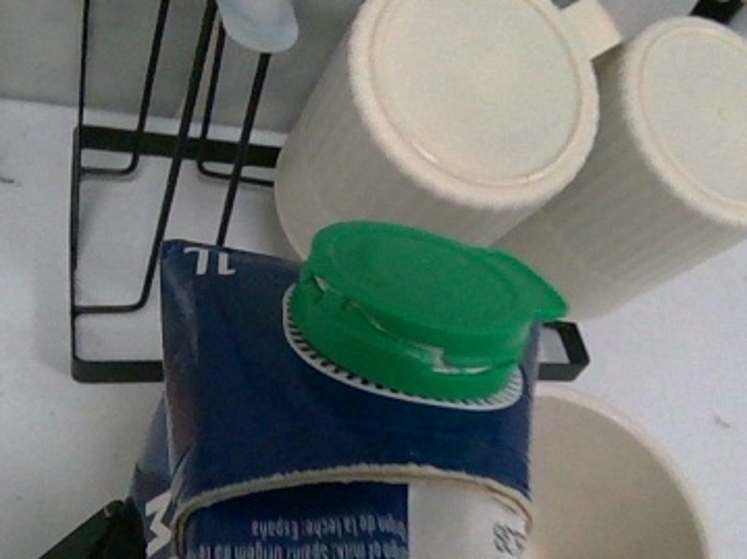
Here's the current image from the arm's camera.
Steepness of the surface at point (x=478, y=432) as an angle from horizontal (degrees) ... 12 deg
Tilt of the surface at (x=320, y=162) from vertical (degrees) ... 8 deg
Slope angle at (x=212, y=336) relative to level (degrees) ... 41 deg
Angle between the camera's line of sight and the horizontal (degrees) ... 46 deg
